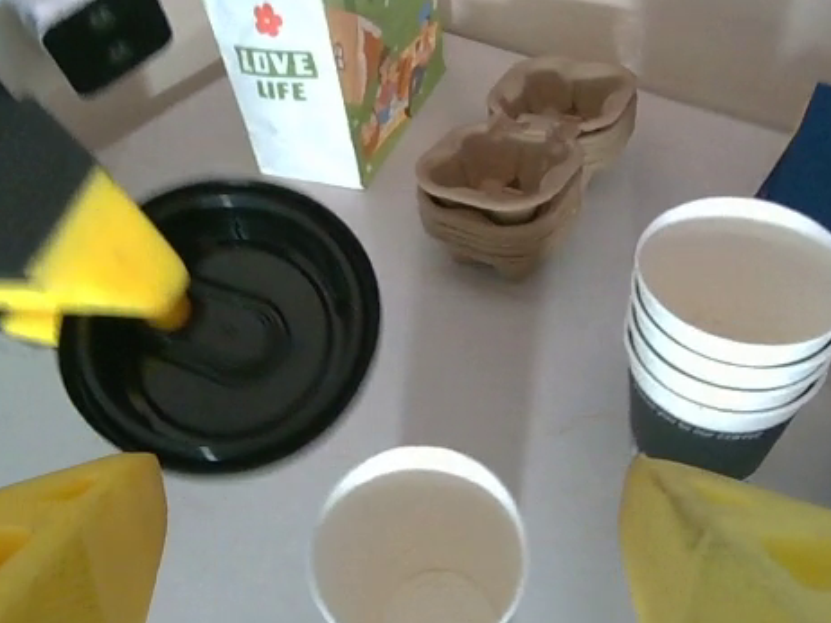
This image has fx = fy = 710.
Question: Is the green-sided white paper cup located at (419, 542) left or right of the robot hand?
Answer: Right

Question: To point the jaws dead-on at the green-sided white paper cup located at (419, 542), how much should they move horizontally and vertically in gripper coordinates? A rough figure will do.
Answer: 2 cm right, 22 cm down

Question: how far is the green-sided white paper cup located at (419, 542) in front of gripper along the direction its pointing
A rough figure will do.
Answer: 18 cm

